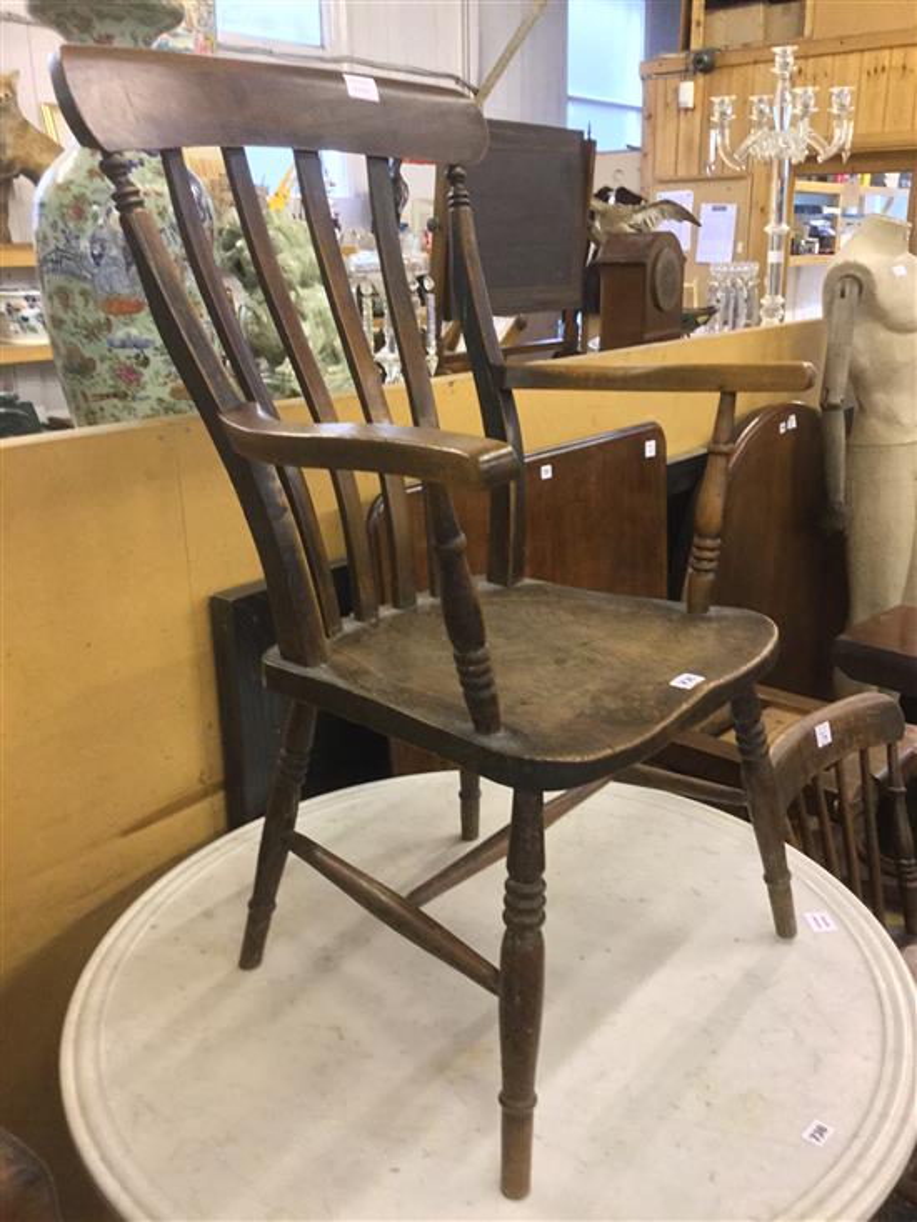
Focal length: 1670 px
Input: Teleop here, how wide is the lath back slat located at (217,404) so I can set the jaws? [m]
Output: My estimate is 0.04 metres.
Input: Please tell me how long the chair seat located at (541,677) is. [m]
Output: About 0.50 metres, I think.
Input: How long is the chair back spindle located at (245,372)? [m]
Output: About 0.52 metres, I think.
Input: How long do you think the lath back slat located at (217,404) is? [m]
Output: Approximately 0.53 metres.
Input: Q: distance between the lath back slat located at (217,404) and the chair back spindle located at (245,372)? [m]
Output: roughly 0.09 metres
